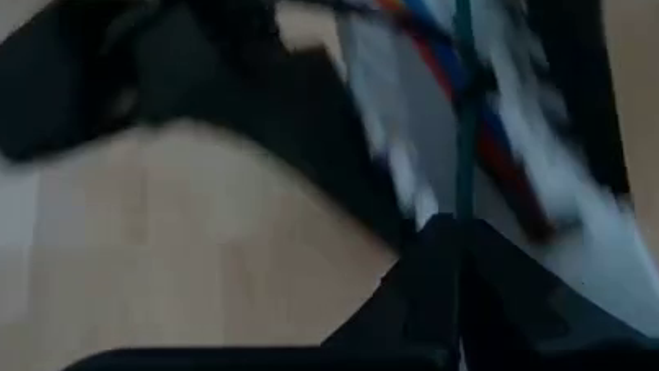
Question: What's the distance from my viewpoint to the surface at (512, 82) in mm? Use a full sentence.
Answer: The distance from the camera to the surface at (512, 82) is 107 millimeters.

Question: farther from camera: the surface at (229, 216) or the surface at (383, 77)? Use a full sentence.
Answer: From the camera's viewpoint, the farther of the surface at (229, 216) and the surface at (383, 77) is the surface at (229, 216).

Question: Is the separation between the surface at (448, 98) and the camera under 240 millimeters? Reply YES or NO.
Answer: YES

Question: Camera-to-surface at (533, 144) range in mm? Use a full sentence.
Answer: The camera's distance to the surface at (533, 144) comes out to 107 millimeters.

